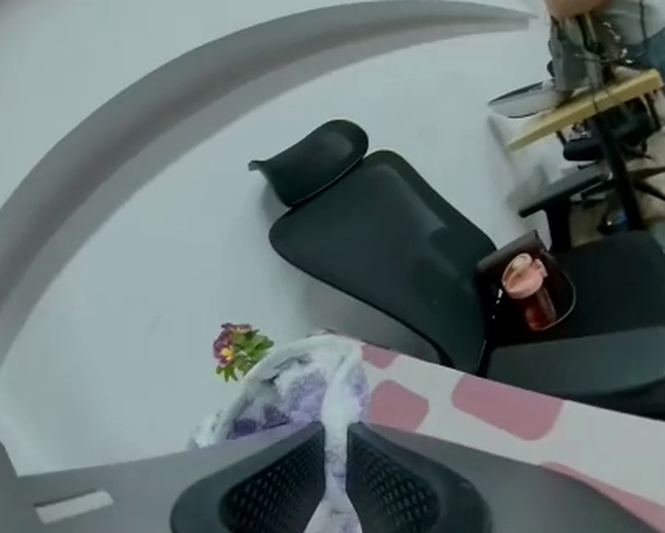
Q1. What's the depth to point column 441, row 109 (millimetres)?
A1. about 989 millimetres

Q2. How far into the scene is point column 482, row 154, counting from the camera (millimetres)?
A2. about 1013 millimetres

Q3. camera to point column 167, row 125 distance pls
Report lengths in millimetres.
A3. about 613 millimetres

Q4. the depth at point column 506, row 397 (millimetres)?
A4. about 131 millimetres

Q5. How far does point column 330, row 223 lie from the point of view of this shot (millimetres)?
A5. about 599 millimetres

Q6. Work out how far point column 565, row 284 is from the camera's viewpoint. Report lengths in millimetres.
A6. about 461 millimetres

